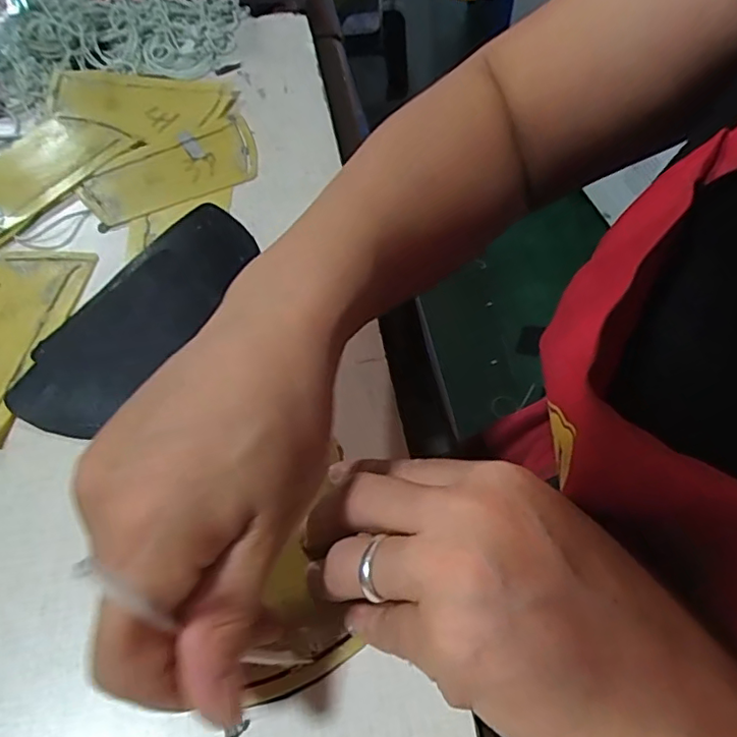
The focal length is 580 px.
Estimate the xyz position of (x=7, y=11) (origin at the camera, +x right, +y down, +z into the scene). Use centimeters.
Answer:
(-25.5, -25.2, 40.9)

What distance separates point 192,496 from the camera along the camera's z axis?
0.158 metres

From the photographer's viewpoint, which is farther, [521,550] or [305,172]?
[305,172]

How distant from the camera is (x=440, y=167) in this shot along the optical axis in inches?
10.43

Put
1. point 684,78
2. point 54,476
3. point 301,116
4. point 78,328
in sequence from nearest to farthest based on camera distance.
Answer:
point 684,78, point 54,476, point 78,328, point 301,116

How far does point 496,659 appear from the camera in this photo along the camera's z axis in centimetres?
16.0

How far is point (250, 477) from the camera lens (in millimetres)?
166

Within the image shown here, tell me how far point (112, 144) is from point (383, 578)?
1.120 feet

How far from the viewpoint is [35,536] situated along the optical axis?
24.9 centimetres

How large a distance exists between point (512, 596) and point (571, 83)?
21.9 cm

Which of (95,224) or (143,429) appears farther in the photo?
(95,224)

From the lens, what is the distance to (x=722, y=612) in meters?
0.170

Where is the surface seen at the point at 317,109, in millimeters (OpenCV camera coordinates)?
(-37, -188, 421)

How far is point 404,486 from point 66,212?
285mm

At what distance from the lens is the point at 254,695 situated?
0.709 feet

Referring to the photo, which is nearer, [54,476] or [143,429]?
[143,429]

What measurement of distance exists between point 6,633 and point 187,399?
0.142m

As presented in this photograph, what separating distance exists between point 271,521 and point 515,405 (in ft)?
3.444

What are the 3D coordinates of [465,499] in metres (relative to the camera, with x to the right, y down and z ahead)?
(0.032, 0.043, 0.189)

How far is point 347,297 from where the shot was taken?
20.5 centimetres

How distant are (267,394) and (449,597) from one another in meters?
0.080

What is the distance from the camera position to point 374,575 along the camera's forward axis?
0.187 metres

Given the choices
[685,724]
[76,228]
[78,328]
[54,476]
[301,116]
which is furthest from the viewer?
[301,116]
